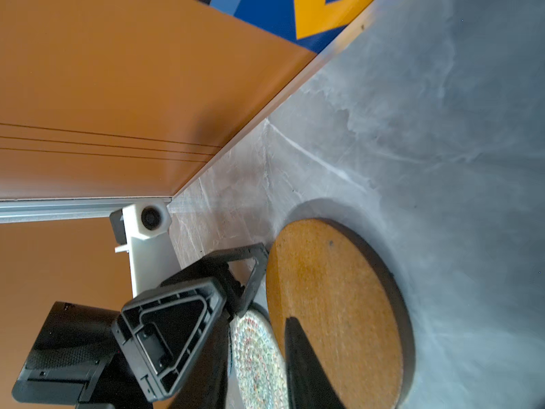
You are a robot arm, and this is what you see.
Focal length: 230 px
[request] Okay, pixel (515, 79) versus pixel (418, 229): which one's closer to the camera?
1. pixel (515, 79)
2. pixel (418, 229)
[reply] 1
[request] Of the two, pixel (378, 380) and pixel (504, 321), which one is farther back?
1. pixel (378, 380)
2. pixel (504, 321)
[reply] 1
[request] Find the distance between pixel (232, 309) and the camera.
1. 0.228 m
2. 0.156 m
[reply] 1
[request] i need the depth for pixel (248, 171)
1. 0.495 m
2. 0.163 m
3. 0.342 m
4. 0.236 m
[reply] 4
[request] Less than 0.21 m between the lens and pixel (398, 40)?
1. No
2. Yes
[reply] 2
